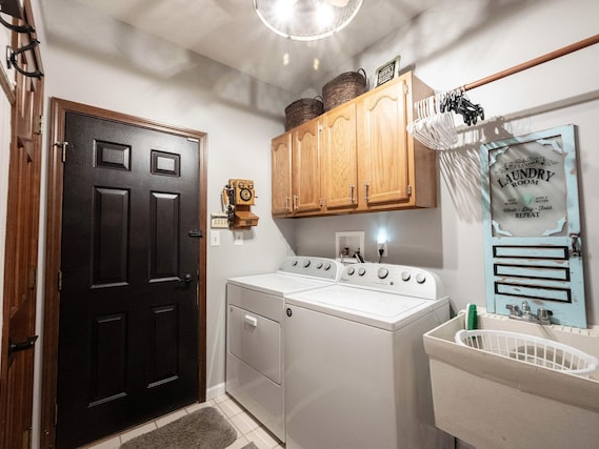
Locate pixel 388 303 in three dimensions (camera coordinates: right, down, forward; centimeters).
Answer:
(49, 44, 149)

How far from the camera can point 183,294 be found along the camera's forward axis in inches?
79.4

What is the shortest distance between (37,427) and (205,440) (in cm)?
94

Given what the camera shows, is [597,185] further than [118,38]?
No

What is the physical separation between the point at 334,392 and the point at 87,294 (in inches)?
62.8

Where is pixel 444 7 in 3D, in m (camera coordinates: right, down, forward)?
(0.93, -1.40, 1.75)

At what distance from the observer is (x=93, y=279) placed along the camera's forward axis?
1678mm

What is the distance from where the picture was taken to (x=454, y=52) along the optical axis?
1.71 metres

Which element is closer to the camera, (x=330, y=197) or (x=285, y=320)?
(x=285, y=320)

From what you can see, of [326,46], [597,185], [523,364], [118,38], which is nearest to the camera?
[523,364]

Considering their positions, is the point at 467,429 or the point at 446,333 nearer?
the point at 467,429

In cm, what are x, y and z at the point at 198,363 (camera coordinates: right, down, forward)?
(-80, 109, 208)

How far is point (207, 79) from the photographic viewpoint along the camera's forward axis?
7.40ft

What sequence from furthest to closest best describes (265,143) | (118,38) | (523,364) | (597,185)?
(265,143)
(118,38)
(597,185)
(523,364)

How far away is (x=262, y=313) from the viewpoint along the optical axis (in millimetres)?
1820

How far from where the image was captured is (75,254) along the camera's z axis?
5.33ft

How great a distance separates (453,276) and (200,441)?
1.89 meters

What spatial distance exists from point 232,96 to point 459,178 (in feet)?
6.40

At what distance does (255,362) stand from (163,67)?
2305mm

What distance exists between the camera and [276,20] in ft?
4.28

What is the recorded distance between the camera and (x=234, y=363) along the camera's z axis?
6.84 feet

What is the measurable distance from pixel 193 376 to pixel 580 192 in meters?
2.62

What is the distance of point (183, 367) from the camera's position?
6.56ft
